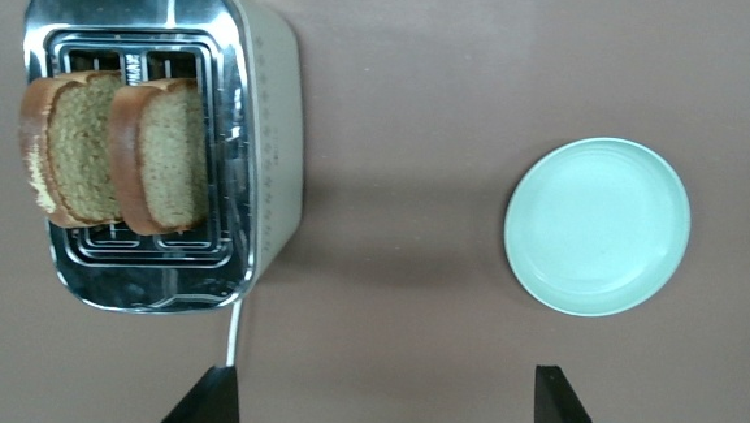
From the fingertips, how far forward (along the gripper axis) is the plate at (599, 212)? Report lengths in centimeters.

approx. 38.9 cm

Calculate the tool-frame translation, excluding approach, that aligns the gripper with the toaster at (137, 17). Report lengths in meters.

0.179 m to the left and 0.159 m up

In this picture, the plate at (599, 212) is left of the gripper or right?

right

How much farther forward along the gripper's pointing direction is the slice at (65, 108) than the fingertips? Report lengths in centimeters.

approx. 16.2 cm

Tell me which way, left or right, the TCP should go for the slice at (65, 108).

left

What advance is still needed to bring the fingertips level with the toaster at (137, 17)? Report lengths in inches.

approx. 7.2 in

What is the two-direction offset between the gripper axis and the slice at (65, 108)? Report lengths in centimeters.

21.6 cm to the left and 9.7 cm up

